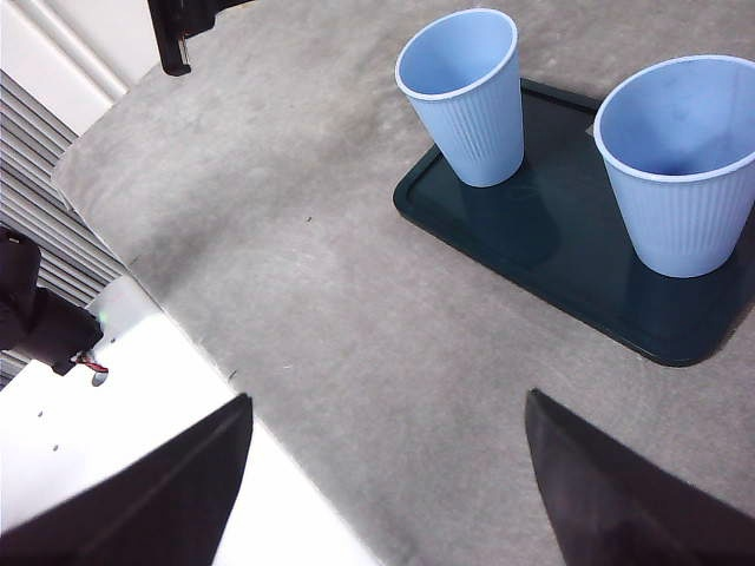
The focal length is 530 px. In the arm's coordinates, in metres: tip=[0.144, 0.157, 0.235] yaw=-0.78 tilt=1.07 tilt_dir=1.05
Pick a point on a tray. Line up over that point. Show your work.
Tray: pixel (555, 248)
Spot straight below the gripper: (559, 563)
Error right in the picture: about 0.036 m
Error up in the picture: about 0.194 m
Picture right, in the arm's axes = (cos(yaw), sin(yaw)) = (cos(-0.78), sin(-0.78)) = (0.711, -0.703)
Picture up, in the arm's axes = (-sin(yaw), cos(yaw)) = (0.703, 0.711)
Move = error right * picture right + error up * picture up = 0.036 * (0.711, -0.703) + 0.194 * (0.703, 0.711) = (0.162, 0.113) m
Target = tip + move = (0.144, 0.157) + (0.162, 0.113) = (0.306, 0.270) m
Length of the move = sqrt(0.162^2 + 0.113^2) = 0.198 m
Already lined up (within 0.02 m)? 0.198 >= 0.02, so no
